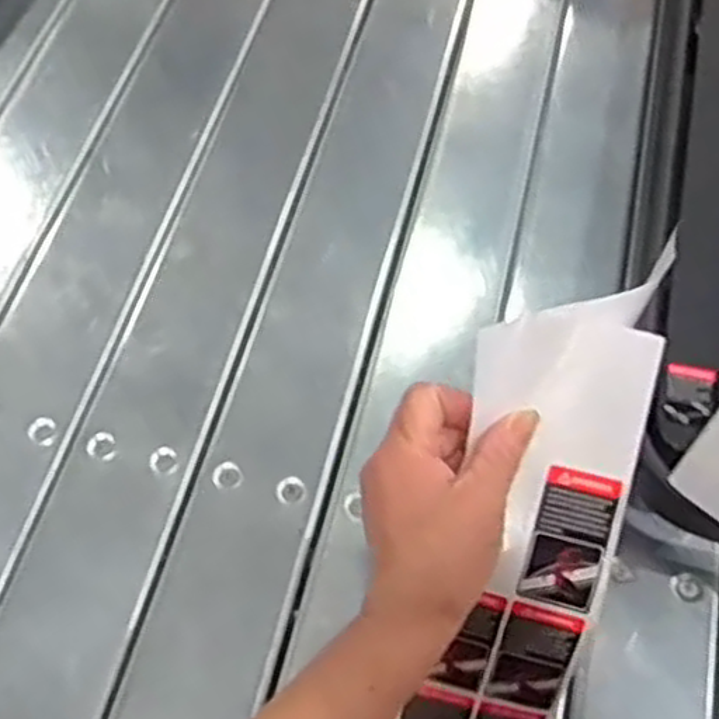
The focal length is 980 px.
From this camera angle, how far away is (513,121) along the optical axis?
94.3cm

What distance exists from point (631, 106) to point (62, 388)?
1.997ft

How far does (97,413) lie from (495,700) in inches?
16.38

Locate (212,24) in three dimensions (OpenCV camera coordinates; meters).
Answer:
(-0.155, -0.353, 1.054)

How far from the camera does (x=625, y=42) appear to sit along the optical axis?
1.048m

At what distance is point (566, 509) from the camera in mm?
447

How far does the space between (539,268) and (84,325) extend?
41.2 cm

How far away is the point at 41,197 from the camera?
921 millimetres

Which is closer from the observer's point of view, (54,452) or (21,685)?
(21,685)

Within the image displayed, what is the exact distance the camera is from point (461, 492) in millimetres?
416

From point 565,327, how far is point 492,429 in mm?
56

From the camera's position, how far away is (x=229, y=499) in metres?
0.723

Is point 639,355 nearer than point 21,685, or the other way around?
point 639,355

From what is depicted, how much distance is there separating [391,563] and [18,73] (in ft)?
2.665

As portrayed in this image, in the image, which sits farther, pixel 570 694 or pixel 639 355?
pixel 570 694

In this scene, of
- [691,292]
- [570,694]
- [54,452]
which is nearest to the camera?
[570,694]

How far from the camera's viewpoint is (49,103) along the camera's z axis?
1.015m

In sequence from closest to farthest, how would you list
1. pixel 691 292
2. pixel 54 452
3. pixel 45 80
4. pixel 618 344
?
1. pixel 618 344
2. pixel 54 452
3. pixel 691 292
4. pixel 45 80

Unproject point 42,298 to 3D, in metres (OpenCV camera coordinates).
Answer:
(-0.269, -0.051, 0.833)

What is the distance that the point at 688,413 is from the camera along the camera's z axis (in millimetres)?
722

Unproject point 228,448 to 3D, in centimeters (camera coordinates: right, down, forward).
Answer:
(-10.2, 7.0, 75.9)

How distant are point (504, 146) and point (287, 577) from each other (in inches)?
18.52

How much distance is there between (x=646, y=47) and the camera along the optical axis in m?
1.032
